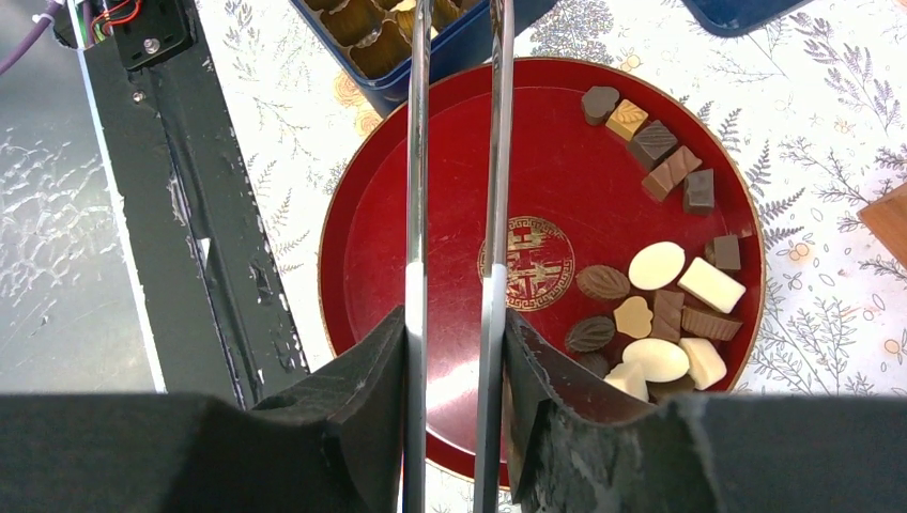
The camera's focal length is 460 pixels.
Tell me the sideways distance I'd have to cover to line up with the red plate at x=587, y=218. -> Right 95 millimeters.
Measure the gap from the fingertips to the blue-rimmed box at x=461, y=43. -> 273 millimeters.
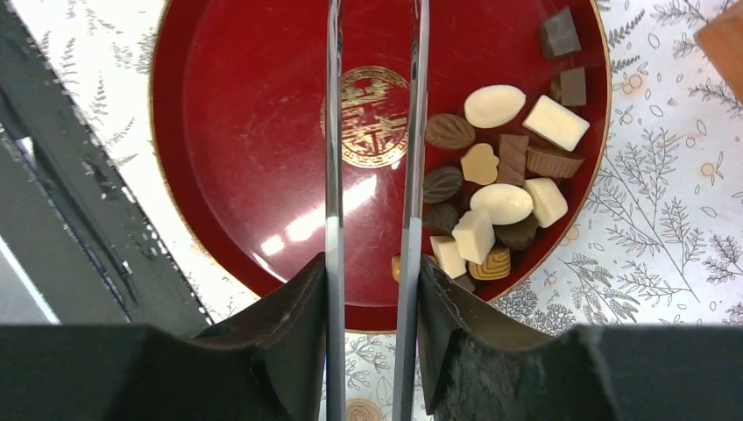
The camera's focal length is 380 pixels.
Tell me the sideways distance I'd have to cover to line up with the red plate at x=238, y=74. -> Left 98 millimeters.
Measure the gap from the fingertips to the gold emblem at x=375, y=96. -> 154 millimeters.
